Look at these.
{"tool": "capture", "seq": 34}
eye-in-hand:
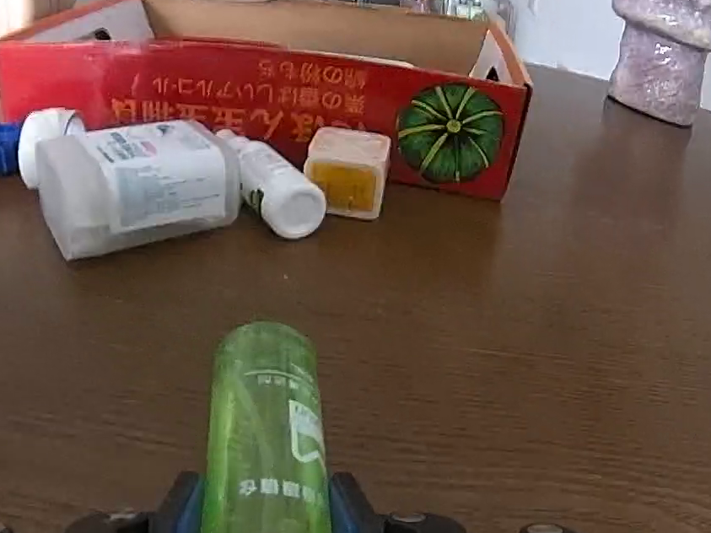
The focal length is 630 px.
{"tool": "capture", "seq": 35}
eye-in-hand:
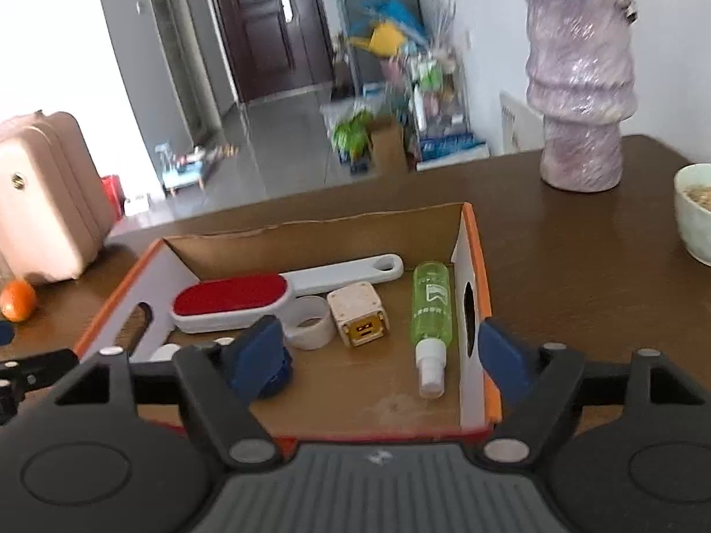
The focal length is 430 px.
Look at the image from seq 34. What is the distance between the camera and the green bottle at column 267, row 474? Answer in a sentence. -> The distance between the camera and the green bottle at column 267, row 474 comes out to 127 mm.
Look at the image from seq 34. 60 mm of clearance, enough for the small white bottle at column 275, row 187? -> Yes.
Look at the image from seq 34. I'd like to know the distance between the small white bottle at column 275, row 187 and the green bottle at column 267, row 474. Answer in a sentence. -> Measured point to point, the small white bottle at column 275, row 187 and the green bottle at column 267, row 474 are 183 mm apart.
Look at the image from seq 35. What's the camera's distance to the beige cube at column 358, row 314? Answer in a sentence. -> The photo places the beige cube at column 358, row 314 at a depth of 340 mm.
